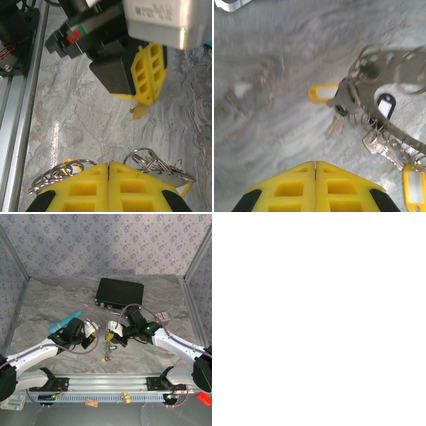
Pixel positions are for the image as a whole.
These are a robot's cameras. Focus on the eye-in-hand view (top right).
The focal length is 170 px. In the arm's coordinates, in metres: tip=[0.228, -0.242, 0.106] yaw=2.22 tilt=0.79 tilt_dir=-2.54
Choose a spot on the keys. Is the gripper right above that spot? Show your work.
Keys: pixel (385, 151)
Where the gripper would land: (310, 169)
Offset right in the image ≈ 0.084 m
Offset up in the image ≈ 0.019 m
Image right, in the arm's axes = (cos(yaw), sin(yaw)) = (cos(2.22), sin(2.22)) = (-0.605, 0.797)
Image up, in the arm's axes = (-sin(yaw), cos(yaw)) = (-0.797, -0.605)
Move = offset right × image right + offset up × image up = 0.084 × (-0.605, 0.797) + 0.019 × (-0.797, -0.605) = (-0.066, 0.055) m
Target = tip + move = (0.228, -0.242) + (-0.066, 0.055) = (0.162, -0.187) m
Distance to move = √((-0.066)² + 0.055²) = 0.086 m
Lined up (within 0.02 m)? 0.086 ≥ 0.02, so no
